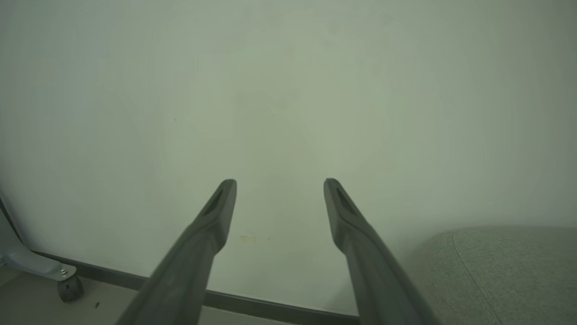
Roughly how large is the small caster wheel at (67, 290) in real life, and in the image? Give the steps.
Physical size ≈ 5.0 cm
Edge pixels: (59, 294), (81, 285)
Size in pixels = sqrt((81 - 59)^2 + (294 - 285)^2) = 24 px
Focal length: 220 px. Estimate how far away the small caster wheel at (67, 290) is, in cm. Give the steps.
Distance from the camera = focal length * physical size / size in pixels = 220 * 5.0 / 24 = 45.8 cm
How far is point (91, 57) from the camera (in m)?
0.332
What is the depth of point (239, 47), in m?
0.290
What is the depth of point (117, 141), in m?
0.386
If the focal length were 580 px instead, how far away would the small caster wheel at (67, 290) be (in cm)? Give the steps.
Distance from the camera = focal length * physical size / size in pixels = 580 * 5.0 / 24 = 120.8 cm
